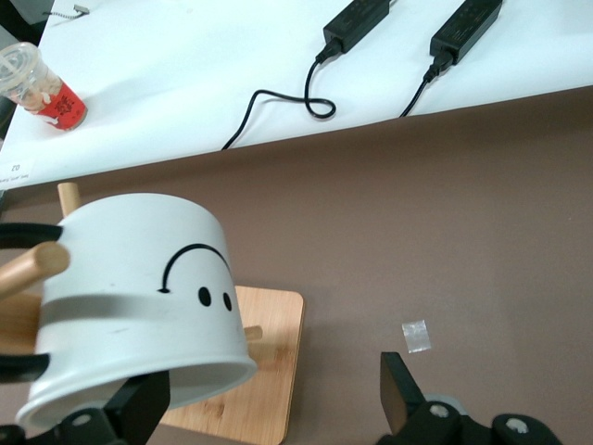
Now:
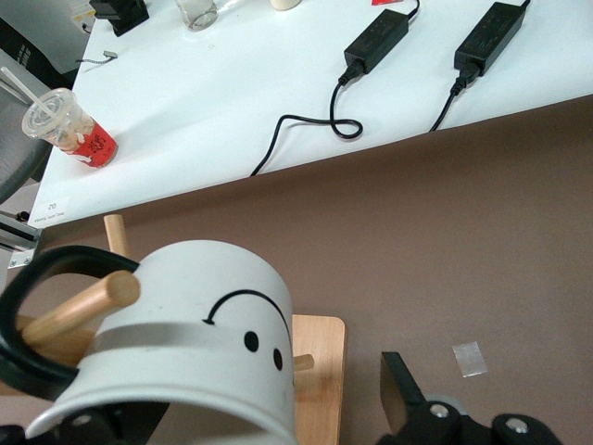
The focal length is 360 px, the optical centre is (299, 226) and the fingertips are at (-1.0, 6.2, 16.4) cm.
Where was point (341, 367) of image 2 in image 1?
[297, 339]
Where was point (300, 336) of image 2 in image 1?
[260, 309]
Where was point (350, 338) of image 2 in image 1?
[307, 313]
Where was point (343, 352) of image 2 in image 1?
[299, 325]
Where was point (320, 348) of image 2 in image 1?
[278, 320]
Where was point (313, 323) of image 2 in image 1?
[273, 296]
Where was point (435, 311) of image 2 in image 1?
[388, 291]
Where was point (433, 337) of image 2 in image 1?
[385, 315]
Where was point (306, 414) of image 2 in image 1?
[261, 382]
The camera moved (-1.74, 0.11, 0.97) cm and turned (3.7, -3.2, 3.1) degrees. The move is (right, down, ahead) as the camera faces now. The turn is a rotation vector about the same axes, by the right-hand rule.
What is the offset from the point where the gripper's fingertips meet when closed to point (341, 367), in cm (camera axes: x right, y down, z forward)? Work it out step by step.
In image 1: (297, 339)
Lens distortion: small
Corrected for the turn = (297, 339) rotated by (-3.7, 3.2, -3.1) degrees = (324, 365)
Disparity in x = 324 − 341 = -17 px
Pixels from centre = 324 − 299 = 25 px
Depth = (focal length × move right − pixels from centre × move ahead) / disparity = (360 × (-1.74) − 25 × 0.97) / (-17) = (-626.4 − 24.25) / (-17) = -650.65 / (-17) = 38.3 cm
Right of the camera = (x − centre x) × depth / focal length = (341 − 299) × 38.3 / 360 = 4.5 cm
Down from the camera = (y − centre y) × depth / focal length = (367 − 226) × 38.3 / 360 = 15.0 cm
Offset = (right, down, depth) − fingertips = (4.5, 15.0, 38.3) − (-1.0, 6.2, 16.4) = (5.5, 8.8, 21.9) cm
Between the fingers? no
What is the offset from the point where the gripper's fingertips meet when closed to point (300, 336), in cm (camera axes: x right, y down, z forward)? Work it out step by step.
In image 1: (260, 309)
Lens distortion: small
Corrected for the turn = (260, 309) rotated by (-3.7, 3.2, -3.1) degrees = (285, 335)
Disparity in x = 285 − 300 = -15 px
Pixels from centre = 285 − 299 = -14 px
Depth = (focal length × move right − pixels from centre × move ahead) / disparity = (360 × (-1.74) − (-14) × 0.97) / (-15) = (-626.4 − (-13.58)) / (-15) = -612.82 / (-15) = 40.9 cm
Right of the camera = (x − centre x) × depth / focal length = (300 − 299) × 40.9 / 360 = 0.1 cm
Down from the camera = (y − centre y) × depth / focal length = (336 − 226) × 40.9 / 360 = 12.5 cm
Offset = (right, down, depth) − fingertips = (0.1, 12.5, 40.9) − (-1.0, 6.2, 16.4) = (1.1, 6.3, 24.5) cm
Between the fingers? no
